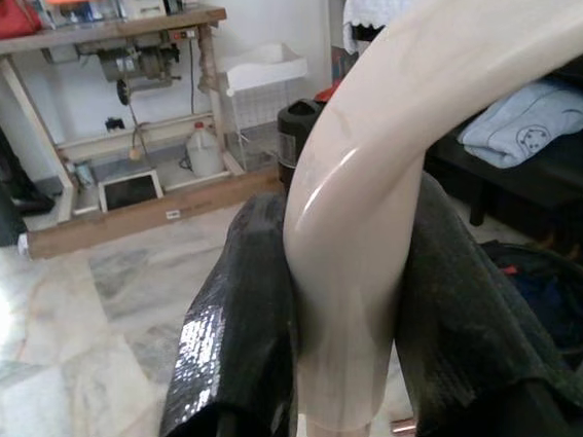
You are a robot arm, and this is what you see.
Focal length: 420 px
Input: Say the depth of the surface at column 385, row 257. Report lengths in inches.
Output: ~2.5 in
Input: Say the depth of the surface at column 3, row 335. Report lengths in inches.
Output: ~47.7 in
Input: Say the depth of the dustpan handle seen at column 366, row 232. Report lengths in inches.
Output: ~2.4 in
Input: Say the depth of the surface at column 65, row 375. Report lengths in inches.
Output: ~41.9 in
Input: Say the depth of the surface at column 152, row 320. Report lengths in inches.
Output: ~47.2 in
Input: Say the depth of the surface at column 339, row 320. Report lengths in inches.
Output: ~2.8 in
